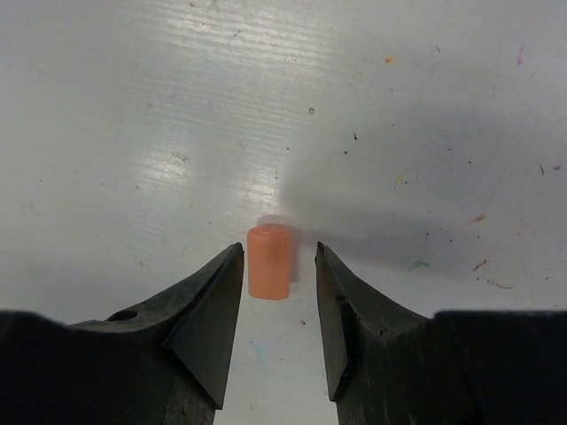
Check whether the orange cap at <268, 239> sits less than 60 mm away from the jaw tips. yes
